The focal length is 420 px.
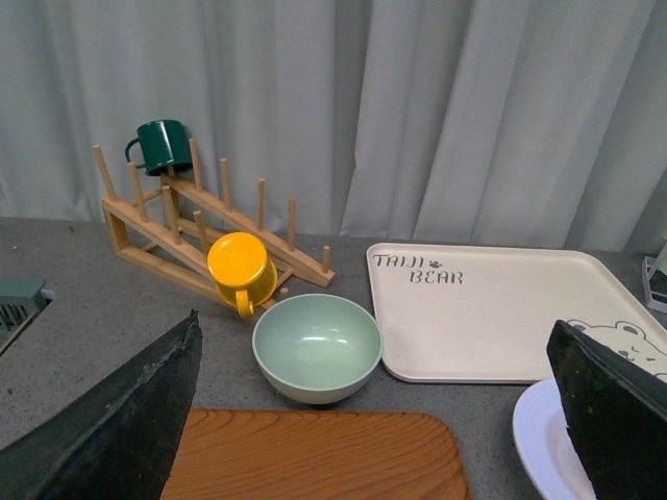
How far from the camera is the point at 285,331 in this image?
480mm

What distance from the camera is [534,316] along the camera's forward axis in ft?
1.897

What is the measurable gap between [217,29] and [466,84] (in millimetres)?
354

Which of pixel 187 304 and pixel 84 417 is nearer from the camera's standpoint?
pixel 84 417

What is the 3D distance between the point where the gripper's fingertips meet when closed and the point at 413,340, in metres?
0.438

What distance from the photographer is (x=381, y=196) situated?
68.9cm

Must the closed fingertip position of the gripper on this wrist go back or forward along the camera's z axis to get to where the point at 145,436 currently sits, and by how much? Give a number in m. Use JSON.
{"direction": "back", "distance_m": 0.027}

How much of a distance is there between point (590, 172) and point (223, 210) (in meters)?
0.583

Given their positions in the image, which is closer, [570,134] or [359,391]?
[359,391]

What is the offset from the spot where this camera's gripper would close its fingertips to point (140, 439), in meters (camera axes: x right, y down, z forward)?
(-0.045, 0.014, -0.028)

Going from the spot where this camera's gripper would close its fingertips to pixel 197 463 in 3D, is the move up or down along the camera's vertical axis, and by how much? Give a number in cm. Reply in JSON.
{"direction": "down", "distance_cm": 16.5}

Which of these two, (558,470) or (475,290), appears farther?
(475,290)

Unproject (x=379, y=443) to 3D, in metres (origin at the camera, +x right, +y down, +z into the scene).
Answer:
(0.044, 0.177, 0.392)

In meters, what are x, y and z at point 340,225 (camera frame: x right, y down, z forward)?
(0.013, -0.053, 0.729)

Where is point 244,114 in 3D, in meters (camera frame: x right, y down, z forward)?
(-0.132, -0.212, 0.620)

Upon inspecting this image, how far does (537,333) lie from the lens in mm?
547

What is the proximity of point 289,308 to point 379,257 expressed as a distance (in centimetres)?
24.2

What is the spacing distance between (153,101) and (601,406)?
686mm

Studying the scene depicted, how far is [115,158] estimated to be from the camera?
26.30 inches

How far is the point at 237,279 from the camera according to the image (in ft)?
1.507

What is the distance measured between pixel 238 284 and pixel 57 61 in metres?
0.462

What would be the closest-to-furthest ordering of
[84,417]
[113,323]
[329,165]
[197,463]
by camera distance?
1. [84,417]
2. [197,463]
3. [113,323]
4. [329,165]

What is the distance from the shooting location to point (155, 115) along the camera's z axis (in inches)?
25.05

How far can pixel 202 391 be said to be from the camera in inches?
17.34

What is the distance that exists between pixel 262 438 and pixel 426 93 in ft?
1.659

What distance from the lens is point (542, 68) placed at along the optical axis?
0.572 meters

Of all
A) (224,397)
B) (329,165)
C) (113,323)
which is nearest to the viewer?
(224,397)
